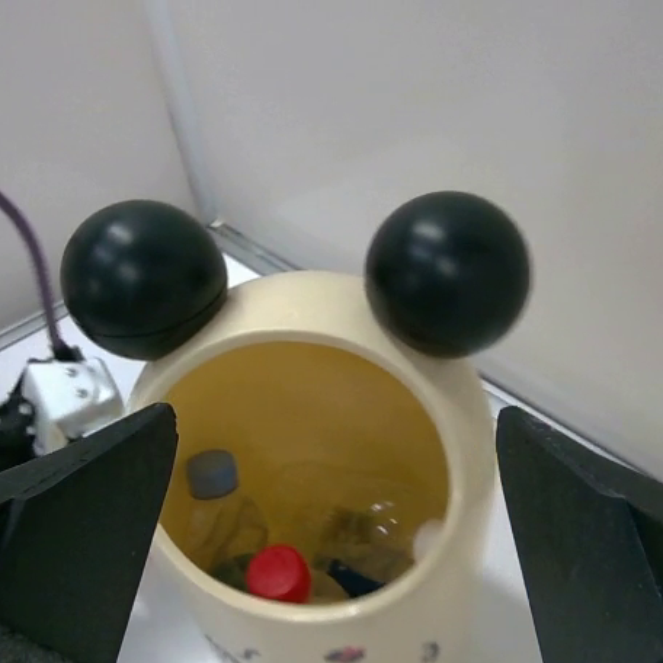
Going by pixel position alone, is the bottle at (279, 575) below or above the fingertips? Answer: below
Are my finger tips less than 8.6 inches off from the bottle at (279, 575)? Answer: yes
